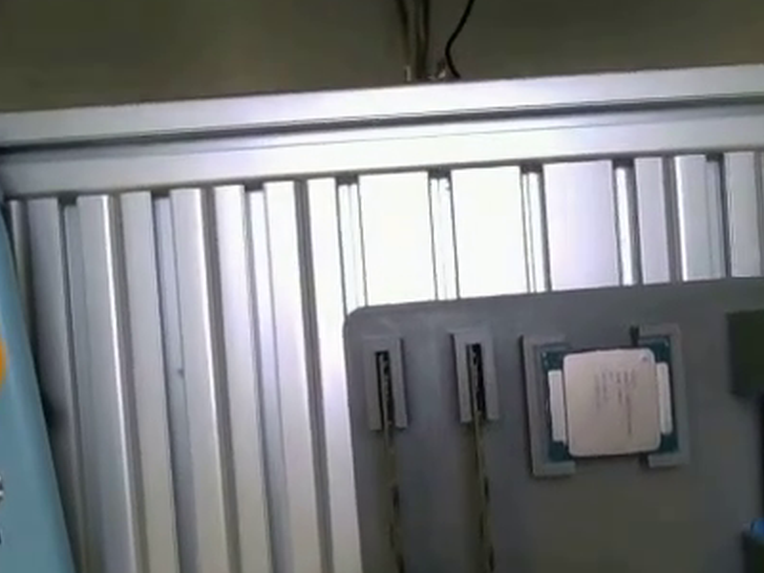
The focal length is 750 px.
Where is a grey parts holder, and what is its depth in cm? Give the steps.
Pixel: (619, 545)
Edge pixels: (358, 501), (762, 472)
Size in pixels = √((762 - 358)² + (501 - 472)²) = 405 px
Real size ≈ 17.2 cm
Distance = focal length × real size / size in pixels = 750 × 17.2 / 405 = 31.9 cm
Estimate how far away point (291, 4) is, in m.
1.159
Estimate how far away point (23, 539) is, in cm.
28.5
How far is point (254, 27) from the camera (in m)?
1.158
